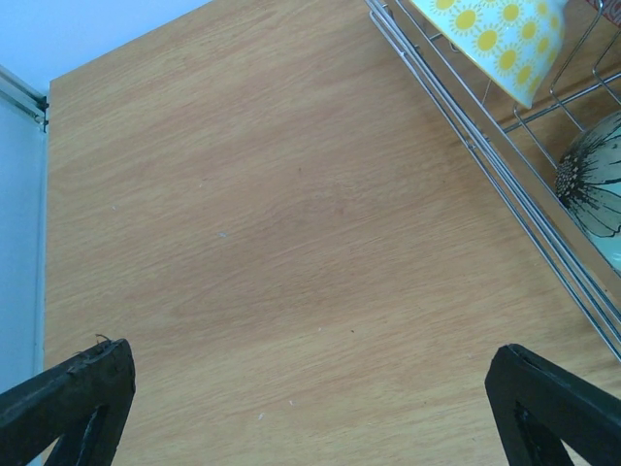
- Relative to the gripper, how far over to the left or right is the dish rack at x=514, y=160?
- 105 mm right.
- Find the distance between the dish rack and the camera.
- Close to 196 mm.
- How far should the fingers shift up or down, in the wrist frame, to be in line with the dish rack?
- 19 mm up relative to the gripper axis.
